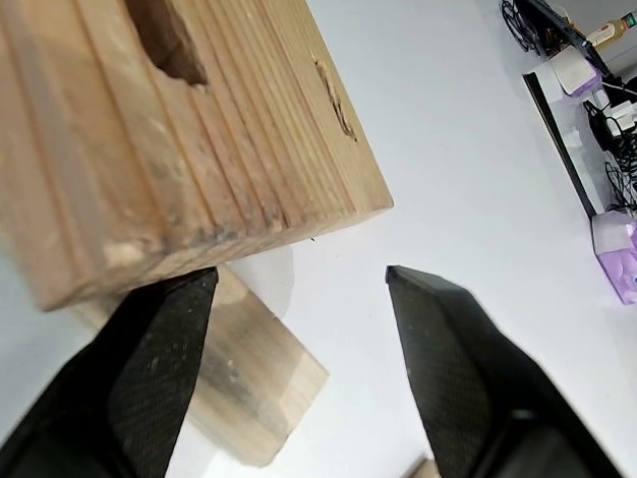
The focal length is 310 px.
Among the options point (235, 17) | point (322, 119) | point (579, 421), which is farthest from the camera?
point (322, 119)

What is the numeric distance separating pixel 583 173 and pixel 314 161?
64.1 cm

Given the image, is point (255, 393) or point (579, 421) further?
point (255, 393)

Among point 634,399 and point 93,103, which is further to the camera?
point 634,399

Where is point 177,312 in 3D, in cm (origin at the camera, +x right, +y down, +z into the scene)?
(-3.4, 1.8, 7.2)

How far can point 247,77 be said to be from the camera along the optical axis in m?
0.09

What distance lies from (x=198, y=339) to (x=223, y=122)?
0.06 metres

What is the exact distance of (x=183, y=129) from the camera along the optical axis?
67mm

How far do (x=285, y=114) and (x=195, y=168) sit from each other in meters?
0.05

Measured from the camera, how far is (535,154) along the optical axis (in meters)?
0.41

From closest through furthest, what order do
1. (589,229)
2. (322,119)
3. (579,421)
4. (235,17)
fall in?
(579,421) < (235,17) < (322,119) < (589,229)

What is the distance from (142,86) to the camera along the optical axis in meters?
0.06

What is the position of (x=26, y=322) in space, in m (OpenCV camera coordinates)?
(-0.073, 0.021, 0.075)

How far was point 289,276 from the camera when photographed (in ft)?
0.42

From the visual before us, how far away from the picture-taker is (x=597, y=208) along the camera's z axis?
20.94 inches

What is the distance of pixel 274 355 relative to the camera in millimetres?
110

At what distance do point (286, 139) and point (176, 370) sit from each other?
7.1 centimetres

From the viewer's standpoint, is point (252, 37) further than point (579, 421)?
Yes

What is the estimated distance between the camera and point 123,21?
65mm

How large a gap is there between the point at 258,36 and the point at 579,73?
848 mm

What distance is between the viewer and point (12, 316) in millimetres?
74

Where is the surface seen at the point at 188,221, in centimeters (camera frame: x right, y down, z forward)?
(-2.5, -0.3, 6.0)

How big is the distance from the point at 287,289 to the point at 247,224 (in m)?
0.06
